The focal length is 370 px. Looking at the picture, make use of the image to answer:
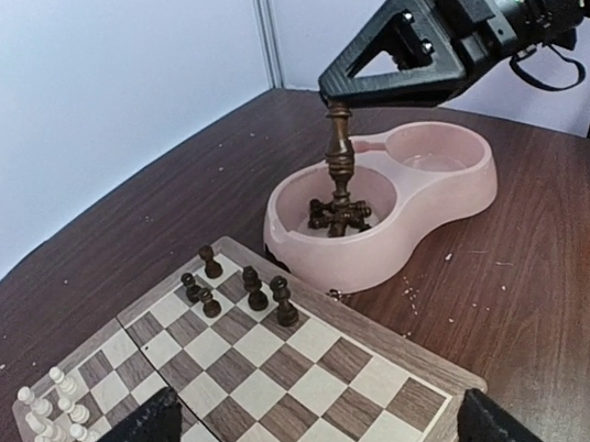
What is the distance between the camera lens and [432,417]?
0.672 feet

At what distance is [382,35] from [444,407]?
0.237m

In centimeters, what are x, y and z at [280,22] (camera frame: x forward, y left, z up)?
(78.9, 4.0, 46.8)

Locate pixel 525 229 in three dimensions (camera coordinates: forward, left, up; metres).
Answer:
(0.350, -0.251, -0.009)

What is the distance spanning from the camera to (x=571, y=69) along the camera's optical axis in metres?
0.473

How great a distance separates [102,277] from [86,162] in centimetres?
25.1

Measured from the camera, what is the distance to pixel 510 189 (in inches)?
15.93

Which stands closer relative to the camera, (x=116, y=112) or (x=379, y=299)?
(x=379, y=299)

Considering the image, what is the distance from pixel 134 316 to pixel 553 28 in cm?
40.6

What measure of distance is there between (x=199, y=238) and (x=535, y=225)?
15.27 inches

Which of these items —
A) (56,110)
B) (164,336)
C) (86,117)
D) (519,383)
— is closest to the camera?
(519,383)

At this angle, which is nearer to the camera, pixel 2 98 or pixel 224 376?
pixel 224 376

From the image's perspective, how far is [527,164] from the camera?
44.1 cm

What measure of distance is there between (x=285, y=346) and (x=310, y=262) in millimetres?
84

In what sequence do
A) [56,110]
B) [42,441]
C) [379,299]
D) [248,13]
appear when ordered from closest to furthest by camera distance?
[42,441]
[379,299]
[56,110]
[248,13]

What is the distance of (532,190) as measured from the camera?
39.6cm

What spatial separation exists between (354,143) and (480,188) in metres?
0.162

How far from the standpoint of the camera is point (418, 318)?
0.296m

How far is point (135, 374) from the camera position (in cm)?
26.6

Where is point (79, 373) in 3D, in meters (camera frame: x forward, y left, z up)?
(0.271, 0.191, -0.133)

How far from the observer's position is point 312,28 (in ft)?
2.463

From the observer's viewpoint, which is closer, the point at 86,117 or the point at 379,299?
the point at 379,299

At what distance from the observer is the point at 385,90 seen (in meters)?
0.191
